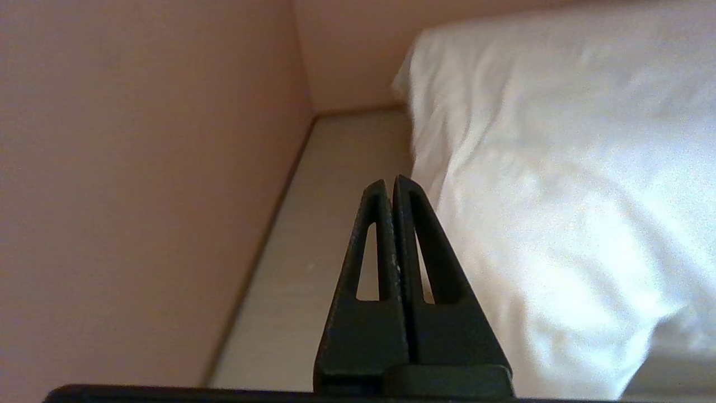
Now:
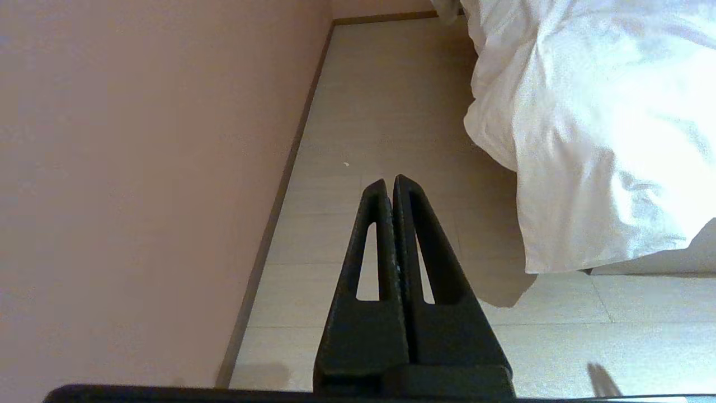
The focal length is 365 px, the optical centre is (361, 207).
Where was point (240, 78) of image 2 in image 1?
[189, 198]
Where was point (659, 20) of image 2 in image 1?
[557, 157]
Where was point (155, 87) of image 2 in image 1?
[71, 235]
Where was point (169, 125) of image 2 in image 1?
[87, 269]
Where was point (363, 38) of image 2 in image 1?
[341, 132]
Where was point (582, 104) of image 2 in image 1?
[491, 242]
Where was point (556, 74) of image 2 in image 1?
[466, 208]
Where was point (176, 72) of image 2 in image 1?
[102, 214]
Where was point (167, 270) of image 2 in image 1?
out of view
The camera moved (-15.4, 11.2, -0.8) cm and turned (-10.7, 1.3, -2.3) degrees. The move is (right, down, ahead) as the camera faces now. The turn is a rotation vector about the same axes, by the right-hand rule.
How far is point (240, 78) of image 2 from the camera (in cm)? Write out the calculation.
Same point in image 1: (189, 198)
Lens distortion: small
With the camera's turn undone = (189, 198) rotated by (10.7, -1.3, 2.3) degrees = (176, 121)
Parallax in x = 176 - 240 = -64 px
Pixels from centre = 176 - 361 = -185 px
Depth = (focal length * move right - pixels from centre * move ahead) / parallax = (365 * (-15.4) - (-185) * (-0.8)) / (-64) = (-5621 - 148) / (-64) = -5769 / (-64) = 90.1 cm
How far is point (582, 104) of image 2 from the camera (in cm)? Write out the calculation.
Same point in image 1: (491, 242)
Lens distortion: small
With the camera's turn undone = (491, 242) rotated by (10.7, -1.3, 2.3) degrees = (481, 179)
Parallax in x = 481 - 582 = -101 px
Pixels from centre = 481 - 361 = 120 px
Depth = (focal length * move right - pixels from centre * move ahead) / parallax = (365 * (-15.4) - 120 * (-0.8)) / (-101) = (-5621 - (-96)) / (-101) = -5525 / (-101) = 54.7 cm
